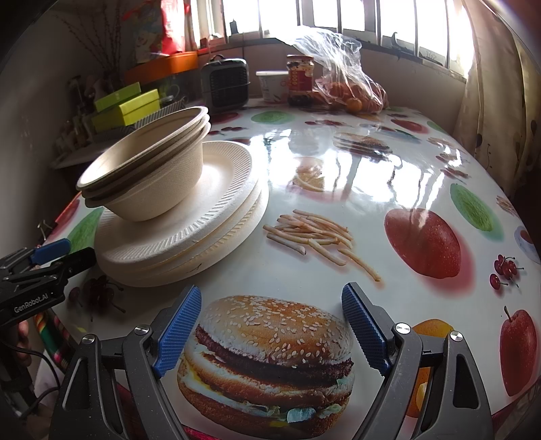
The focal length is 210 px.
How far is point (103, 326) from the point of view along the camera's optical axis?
0.104 m

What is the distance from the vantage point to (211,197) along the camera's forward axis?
16.9cm

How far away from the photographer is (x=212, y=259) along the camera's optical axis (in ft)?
0.413

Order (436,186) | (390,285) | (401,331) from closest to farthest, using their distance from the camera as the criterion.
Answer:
(401,331) → (390,285) → (436,186)

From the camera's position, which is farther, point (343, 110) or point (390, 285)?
point (343, 110)

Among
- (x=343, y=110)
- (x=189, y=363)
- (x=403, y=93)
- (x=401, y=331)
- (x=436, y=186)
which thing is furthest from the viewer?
(x=403, y=93)

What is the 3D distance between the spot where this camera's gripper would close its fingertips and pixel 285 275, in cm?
1.2

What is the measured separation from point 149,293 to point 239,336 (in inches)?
2.88

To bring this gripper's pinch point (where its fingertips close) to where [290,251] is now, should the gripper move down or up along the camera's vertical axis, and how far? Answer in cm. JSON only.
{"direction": "up", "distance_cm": 2.2}

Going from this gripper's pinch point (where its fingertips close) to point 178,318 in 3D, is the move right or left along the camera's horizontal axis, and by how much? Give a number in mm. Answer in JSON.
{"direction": "left", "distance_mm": 44}

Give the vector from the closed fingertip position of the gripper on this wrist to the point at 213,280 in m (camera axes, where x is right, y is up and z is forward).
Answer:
(-0.038, 0.003, 0.003)

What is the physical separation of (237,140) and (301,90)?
0.257 meters

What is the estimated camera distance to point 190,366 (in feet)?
0.299

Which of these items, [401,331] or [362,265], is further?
[362,265]

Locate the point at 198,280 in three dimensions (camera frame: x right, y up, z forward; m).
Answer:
(-0.048, -0.034, 0.132)

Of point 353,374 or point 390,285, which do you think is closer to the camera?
point 353,374

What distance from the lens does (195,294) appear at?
10.9cm

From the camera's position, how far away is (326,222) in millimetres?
163

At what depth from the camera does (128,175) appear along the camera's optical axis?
10.1 centimetres

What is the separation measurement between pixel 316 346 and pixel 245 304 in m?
0.049

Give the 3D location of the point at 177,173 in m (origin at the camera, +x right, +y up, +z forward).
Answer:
(-0.065, 0.039, 0.131)

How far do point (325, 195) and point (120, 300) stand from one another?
0.645ft

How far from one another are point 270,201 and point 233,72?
15.77 inches

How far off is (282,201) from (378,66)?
69.0 cm

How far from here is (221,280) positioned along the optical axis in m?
0.132

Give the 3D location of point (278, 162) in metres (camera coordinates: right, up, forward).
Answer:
(0.009, 0.079, 0.236)

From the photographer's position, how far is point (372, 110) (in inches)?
15.78
